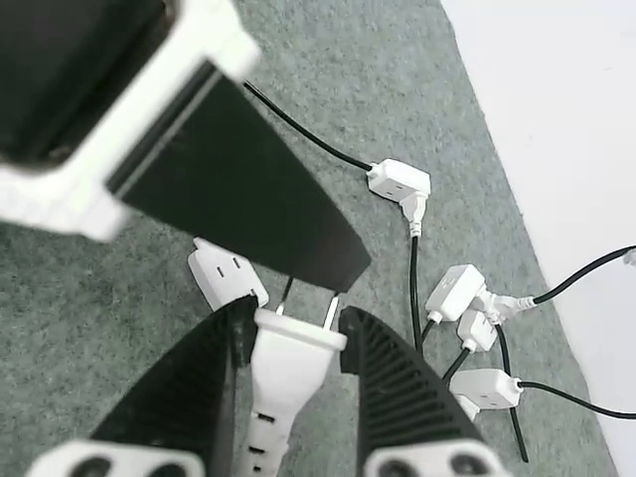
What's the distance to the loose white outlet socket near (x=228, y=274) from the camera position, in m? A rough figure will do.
0.28 m
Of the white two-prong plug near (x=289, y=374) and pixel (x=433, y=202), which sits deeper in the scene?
pixel (x=433, y=202)
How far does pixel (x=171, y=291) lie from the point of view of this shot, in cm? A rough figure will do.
27 cm
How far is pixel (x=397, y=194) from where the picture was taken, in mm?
386 mm
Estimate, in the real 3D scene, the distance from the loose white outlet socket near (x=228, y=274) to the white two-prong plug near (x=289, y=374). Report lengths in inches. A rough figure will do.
7 in
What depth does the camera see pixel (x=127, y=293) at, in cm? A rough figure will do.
26 cm
